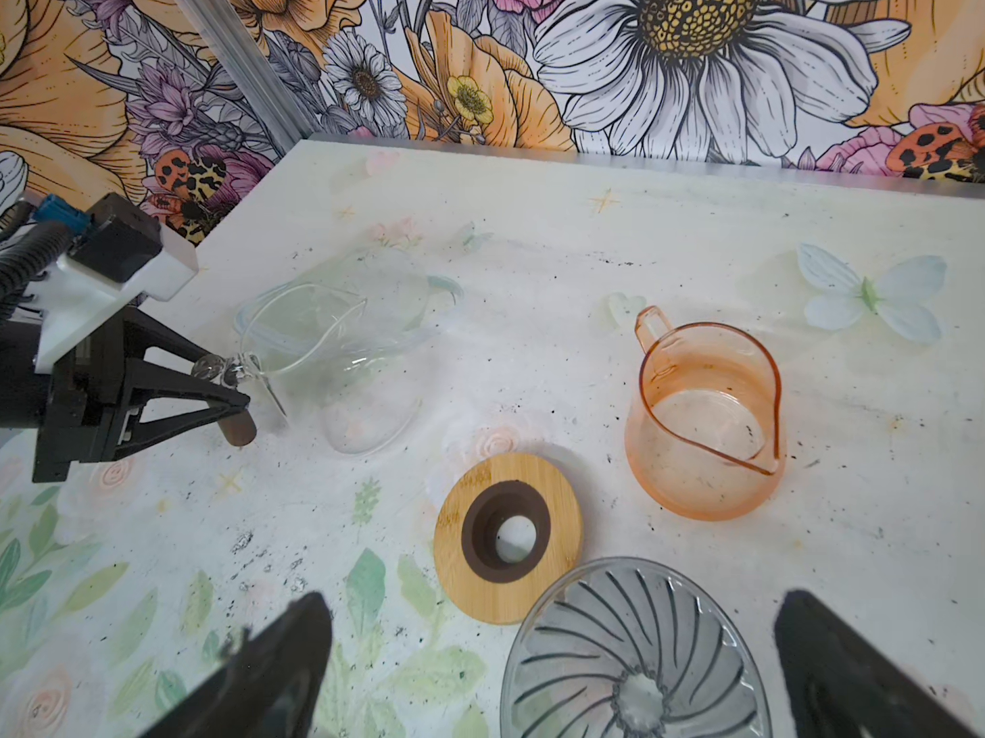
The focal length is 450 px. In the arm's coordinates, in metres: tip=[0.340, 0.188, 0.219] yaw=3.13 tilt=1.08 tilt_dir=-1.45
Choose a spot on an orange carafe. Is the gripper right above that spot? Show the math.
Orange carafe: at (704, 424)
Where the gripper would land: (628, 657)
Error right in the picture ≈ 0.064 m
Error up in the picture ≈ 0.134 m
Picture right, in the arm's axes = (cos(yaw), sin(yaw)) = (cos(3.13), sin(3.13)) = (-1.000, 0.012)
Picture up, in the arm's axes = (-sin(yaw), cos(yaw)) = (-0.012, -1.000)
Move = error right * picture right + error up * picture up = 0.064 * (-1.000, 0.012) + 0.134 * (-0.012, -1.000) = (-0.066, -0.133) m
Goal = tip + move = (0.340, 0.188) + (-0.066, -0.133) = (0.274, 0.055) m
Distance to move = sqrt((-0.066)^2 + (-0.133)^2) = 0.148 m
Lined up (within 0.02 m)? 0.148 >= 0.02, so no
